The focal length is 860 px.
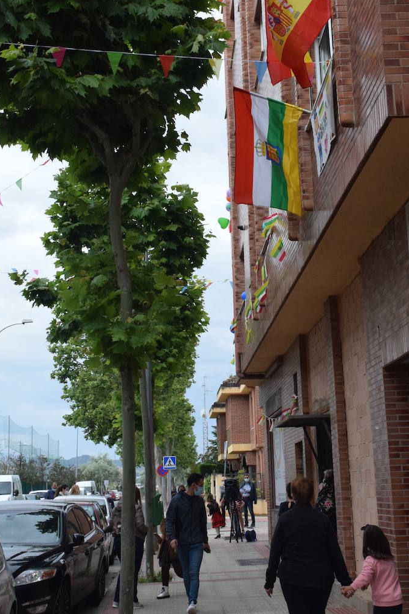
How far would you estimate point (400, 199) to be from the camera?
8252 millimetres

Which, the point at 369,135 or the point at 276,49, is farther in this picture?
the point at 276,49

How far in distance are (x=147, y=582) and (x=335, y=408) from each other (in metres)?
5.56

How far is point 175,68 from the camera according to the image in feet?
30.2

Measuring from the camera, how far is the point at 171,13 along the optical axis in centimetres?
882

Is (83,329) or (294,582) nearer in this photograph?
(294,582)

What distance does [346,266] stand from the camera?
10994mm

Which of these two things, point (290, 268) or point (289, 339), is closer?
point (290, 268)

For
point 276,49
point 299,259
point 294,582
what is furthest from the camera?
point 299,259

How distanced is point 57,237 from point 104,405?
28861mm

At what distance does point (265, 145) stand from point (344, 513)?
5.58 m

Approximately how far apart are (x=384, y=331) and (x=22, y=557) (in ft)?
17.2

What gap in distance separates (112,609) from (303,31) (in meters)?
9.00

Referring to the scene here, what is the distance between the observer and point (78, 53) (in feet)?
29.1

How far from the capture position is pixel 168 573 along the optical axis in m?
13.3

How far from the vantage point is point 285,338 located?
16.9 m

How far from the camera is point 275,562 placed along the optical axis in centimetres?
715

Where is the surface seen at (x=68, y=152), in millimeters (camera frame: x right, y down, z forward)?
(-1576, -1791, 9962)

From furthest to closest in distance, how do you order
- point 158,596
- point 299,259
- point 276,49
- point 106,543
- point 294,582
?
1. point 106,543
2. point 158,596
3. point 299,259
4. point 276,49
5. point 294,582

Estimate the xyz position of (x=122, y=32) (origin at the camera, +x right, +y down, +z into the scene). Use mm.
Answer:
(-865, -2890, 9010)

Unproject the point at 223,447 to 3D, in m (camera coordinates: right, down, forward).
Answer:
(1.50, 10.75, 66.83)

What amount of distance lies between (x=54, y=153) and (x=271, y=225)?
185 inches

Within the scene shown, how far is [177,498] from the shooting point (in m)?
11.0
